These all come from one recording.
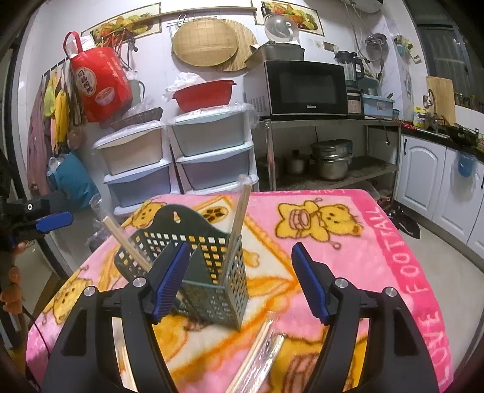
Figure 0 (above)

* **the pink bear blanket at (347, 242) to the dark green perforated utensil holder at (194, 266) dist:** 299mm
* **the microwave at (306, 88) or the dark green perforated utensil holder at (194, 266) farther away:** the microwave
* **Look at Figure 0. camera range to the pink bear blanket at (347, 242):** 328mm
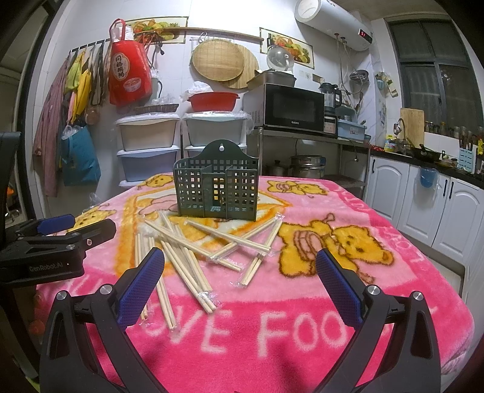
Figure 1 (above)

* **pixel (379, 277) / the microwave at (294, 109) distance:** 1001mm
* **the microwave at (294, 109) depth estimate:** 956mm
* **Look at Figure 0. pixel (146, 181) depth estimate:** 729mm
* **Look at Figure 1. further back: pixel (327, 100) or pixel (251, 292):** pixel (327, 100)
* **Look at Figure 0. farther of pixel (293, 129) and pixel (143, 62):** pixel (293, 129)
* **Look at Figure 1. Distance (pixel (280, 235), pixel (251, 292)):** 146mm
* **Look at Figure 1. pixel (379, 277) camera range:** 187mm
